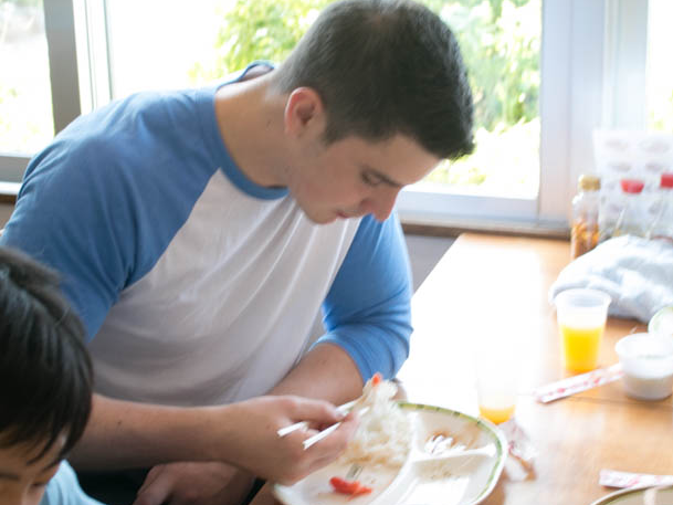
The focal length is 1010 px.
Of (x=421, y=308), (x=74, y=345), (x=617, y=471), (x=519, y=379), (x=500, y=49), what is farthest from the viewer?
(x=500, y=49)

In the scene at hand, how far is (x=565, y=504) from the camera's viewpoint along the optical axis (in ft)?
3.90

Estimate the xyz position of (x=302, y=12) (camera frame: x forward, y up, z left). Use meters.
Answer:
(2.58, 0.62, 0.09)

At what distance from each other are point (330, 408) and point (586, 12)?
135 centimetres

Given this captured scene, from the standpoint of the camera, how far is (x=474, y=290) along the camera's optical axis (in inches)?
79.6

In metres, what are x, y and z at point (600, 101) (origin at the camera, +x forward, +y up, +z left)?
(2.32, 0.35, -0.62)

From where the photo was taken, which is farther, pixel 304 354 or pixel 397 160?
pixel 304 354

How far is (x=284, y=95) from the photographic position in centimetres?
142

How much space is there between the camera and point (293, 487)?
1234mm

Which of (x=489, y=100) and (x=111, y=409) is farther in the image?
(x=489, y=100)

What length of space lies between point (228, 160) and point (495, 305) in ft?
2.29

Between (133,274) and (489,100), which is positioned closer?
(133,274)

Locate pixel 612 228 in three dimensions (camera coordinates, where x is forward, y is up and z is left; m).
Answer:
(2.16, 0.05, -0.60)

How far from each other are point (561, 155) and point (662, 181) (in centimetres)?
34

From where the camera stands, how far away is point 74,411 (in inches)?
36.7

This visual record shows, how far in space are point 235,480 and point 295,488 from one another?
0.74 ft

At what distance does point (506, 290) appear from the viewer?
79.6 inches

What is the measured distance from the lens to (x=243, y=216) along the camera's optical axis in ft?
4.89

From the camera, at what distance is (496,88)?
2.46 meters

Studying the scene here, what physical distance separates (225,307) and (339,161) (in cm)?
30

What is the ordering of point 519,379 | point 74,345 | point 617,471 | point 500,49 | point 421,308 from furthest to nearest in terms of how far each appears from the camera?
point 500,49 → point 421,308 → point 519,379 → point 617,471 → point 74,345

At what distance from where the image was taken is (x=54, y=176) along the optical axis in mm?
1345

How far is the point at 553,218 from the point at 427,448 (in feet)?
4.09
